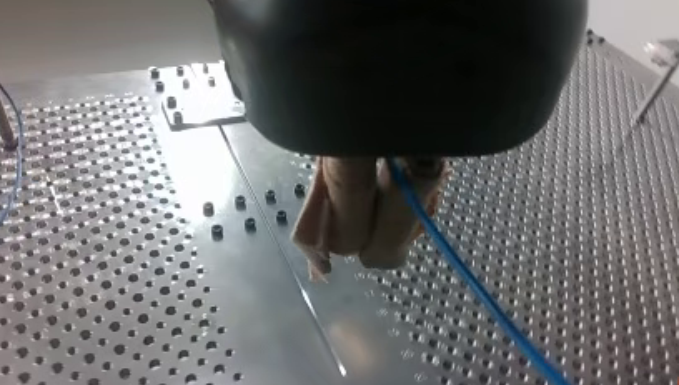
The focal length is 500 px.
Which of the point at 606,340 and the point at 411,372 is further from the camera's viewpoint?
the point at 606,340

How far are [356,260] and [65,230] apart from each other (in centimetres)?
24.8

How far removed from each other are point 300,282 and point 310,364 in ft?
0.242

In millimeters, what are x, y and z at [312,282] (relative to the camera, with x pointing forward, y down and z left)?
(423, 76, 23)

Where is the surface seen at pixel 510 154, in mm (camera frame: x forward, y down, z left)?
(604, -46, -203)

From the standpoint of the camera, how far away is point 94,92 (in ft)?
1.891

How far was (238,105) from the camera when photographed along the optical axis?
59.2cm

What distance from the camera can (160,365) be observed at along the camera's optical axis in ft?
1.158

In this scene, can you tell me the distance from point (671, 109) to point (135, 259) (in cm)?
75.9

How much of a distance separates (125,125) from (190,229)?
16.8 cm

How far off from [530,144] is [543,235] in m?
0.161

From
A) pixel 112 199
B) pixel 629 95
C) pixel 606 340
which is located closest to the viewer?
pixel 606 340

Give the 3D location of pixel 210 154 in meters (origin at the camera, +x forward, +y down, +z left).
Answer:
(0.526, -0.040, 0.134)

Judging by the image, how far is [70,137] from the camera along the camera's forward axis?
1.690ft

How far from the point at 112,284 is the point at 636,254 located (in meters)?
0.487

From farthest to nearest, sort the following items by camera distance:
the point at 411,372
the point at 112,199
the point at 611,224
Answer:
the point at 611,224 > the point at 112,199 > the point at 411,372

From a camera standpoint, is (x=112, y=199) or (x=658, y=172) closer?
(x=112, y=199)

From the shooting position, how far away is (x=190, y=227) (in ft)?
1.473

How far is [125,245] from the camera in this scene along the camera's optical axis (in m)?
0.424

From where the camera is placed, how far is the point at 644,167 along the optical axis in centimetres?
62.2

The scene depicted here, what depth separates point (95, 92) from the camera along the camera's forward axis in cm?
57.7

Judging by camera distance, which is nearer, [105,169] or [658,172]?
[105,169]

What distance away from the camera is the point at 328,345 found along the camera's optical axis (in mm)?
382
